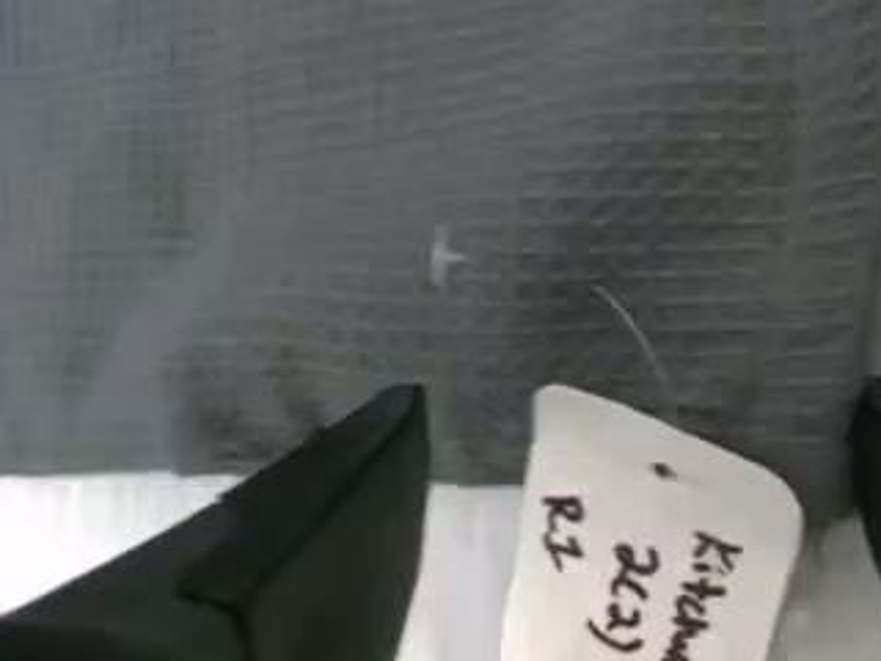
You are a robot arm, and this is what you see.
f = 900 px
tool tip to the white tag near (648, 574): 0.020 m
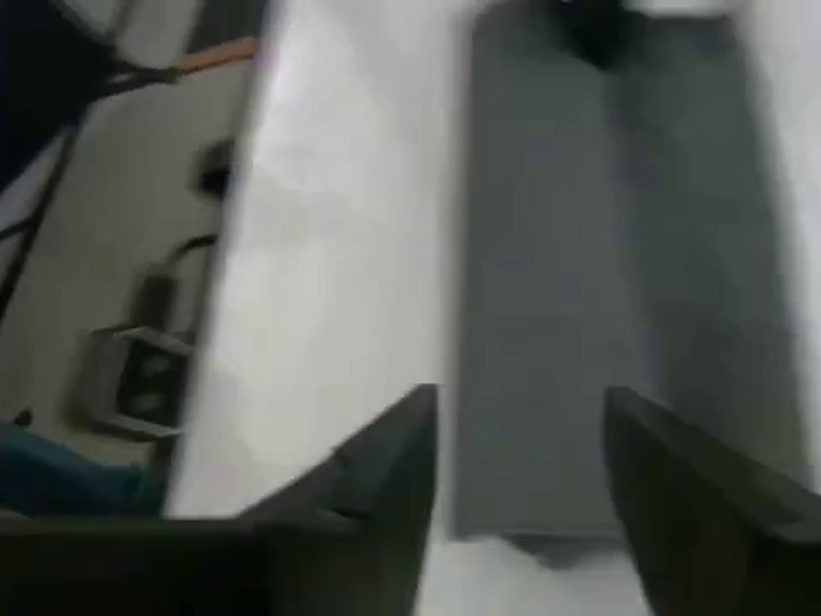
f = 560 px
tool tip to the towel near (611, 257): 0.127 m
